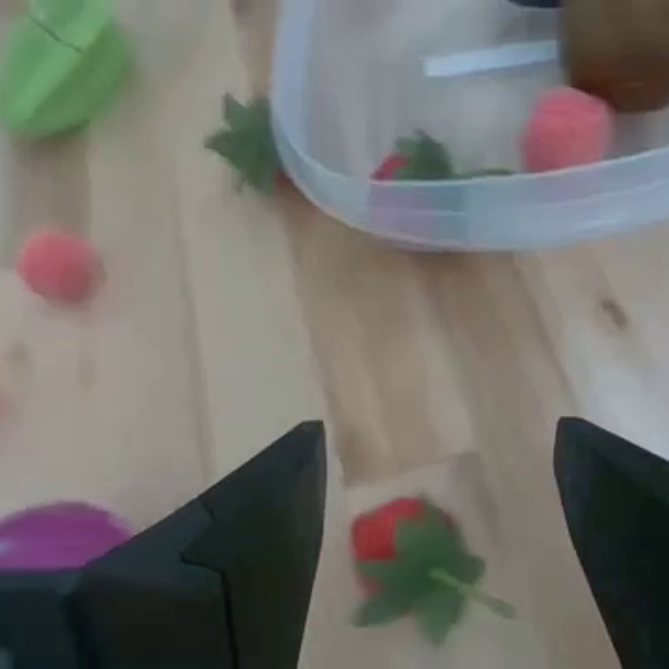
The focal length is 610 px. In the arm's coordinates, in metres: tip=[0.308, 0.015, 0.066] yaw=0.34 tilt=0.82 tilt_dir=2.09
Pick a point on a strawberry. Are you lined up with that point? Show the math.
Strawberry: pixel (411, 550)
Where the gripper would land, going straight down: (473, 517)
Offset right in the image ~ -0.014 m
Offset up in the image ~ -0.013 m
Image right, in the arm's axes = (cos(yaw), sin(yaw)) = (cos(0.34), sin(0.34)) = (0.943, 0.333)
Image up, in the arm's axes = (-sin(yaw), cos(yaw)) = (-0.333, 0.943)
Move = offset right * image right + offset up * image up = -0.014 * (0.943, 0.333) + (-0.013) * (-0.333, 0.943) = (-0.009, -0.017) m
New position = tip + move = (0.308, 0.015) + (-0.009, -0.017) = (0.299, -0.002) m
Distance to move = sqrt((-0.009)**2 + (-0.017)**2) = 0.019 m
Lined up (within 0.02 m)? 0.019 < 0.02, so yes
